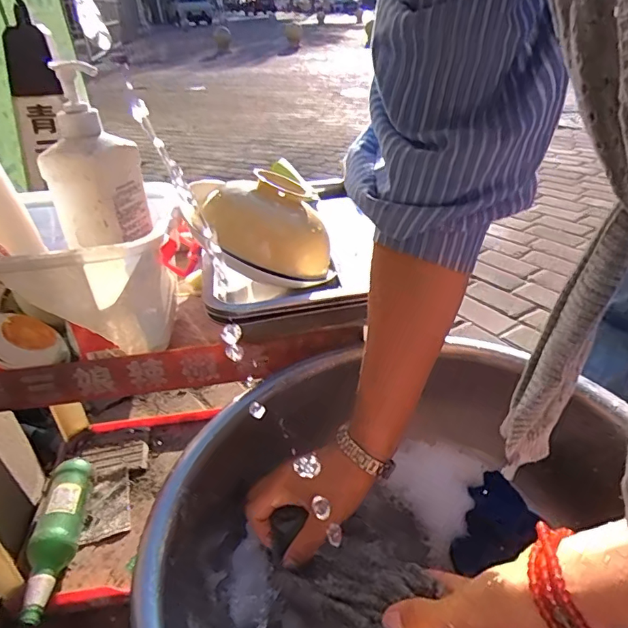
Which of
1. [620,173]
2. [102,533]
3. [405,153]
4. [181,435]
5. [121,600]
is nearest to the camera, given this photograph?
[620,173]

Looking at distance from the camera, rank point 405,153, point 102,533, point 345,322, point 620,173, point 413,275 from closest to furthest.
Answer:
point 620,173, point 405,153, point 413,275, point 345,322, point 102,533

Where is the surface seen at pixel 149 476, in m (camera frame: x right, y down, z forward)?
(-0.305, 0.302, 0.919)

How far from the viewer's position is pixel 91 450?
978mm

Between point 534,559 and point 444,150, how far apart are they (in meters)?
0.233

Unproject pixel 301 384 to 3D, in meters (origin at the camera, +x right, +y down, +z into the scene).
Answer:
(-0.013, 0.069, 0.489)

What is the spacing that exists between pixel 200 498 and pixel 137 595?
0.293ft

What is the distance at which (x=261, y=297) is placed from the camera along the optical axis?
0.562 meters

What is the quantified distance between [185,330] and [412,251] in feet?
1.100

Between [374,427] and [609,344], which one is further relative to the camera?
[609,344]

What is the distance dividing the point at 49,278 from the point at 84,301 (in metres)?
0.039

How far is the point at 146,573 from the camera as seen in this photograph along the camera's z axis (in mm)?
343

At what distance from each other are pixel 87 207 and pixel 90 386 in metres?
0.189

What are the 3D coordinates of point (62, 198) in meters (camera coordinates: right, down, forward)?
(-0.269, -0.124, 0.529)

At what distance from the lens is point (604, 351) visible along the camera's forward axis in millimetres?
600

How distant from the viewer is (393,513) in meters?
0.476

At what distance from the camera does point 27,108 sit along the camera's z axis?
993mm

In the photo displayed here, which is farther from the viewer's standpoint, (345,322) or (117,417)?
(117,417)

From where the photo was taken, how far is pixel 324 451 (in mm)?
428

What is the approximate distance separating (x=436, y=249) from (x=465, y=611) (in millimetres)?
228

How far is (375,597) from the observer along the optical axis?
33.2 cm

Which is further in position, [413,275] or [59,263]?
[59,263]

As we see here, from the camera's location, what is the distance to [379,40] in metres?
0.298
